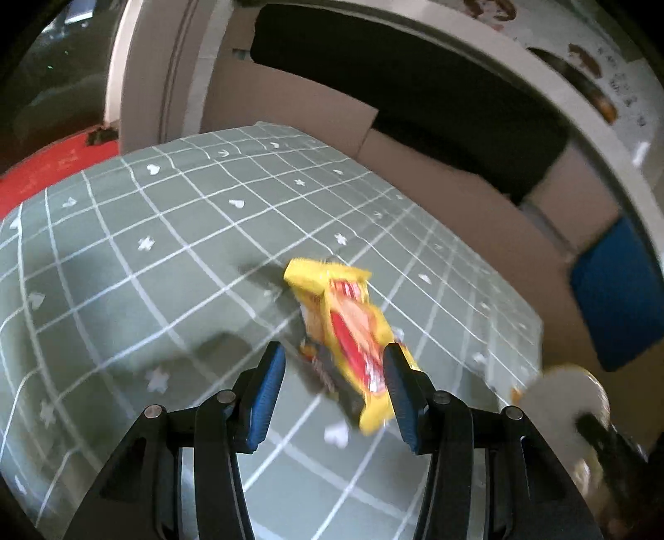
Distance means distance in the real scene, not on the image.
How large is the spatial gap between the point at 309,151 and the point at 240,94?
1.075ft

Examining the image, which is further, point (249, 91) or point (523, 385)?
point (249, 91)

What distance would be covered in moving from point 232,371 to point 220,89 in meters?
0.711

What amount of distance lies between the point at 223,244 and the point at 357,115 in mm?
367

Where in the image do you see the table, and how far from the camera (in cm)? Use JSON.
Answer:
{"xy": [125, 249], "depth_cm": 14.0}

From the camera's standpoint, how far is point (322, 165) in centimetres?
36.1

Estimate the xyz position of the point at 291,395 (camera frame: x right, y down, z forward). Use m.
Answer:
(-0.024, 0.066, 0.136)

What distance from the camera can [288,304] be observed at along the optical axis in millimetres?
176

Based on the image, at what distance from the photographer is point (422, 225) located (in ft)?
1.204

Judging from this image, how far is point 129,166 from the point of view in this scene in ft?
0.614

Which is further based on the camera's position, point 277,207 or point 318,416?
point 277,207

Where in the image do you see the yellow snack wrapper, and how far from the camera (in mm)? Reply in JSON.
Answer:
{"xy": [345, 332], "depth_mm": 149}

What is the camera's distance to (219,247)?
0.599 feet

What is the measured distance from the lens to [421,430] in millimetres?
65

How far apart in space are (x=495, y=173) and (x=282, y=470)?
1.458 ft

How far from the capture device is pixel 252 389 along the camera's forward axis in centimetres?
8.1

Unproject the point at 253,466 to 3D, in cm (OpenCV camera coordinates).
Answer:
(-4.0, 9.4, 9.9)

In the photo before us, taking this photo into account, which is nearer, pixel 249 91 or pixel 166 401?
pixel 166 401

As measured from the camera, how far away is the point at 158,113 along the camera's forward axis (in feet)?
1.490
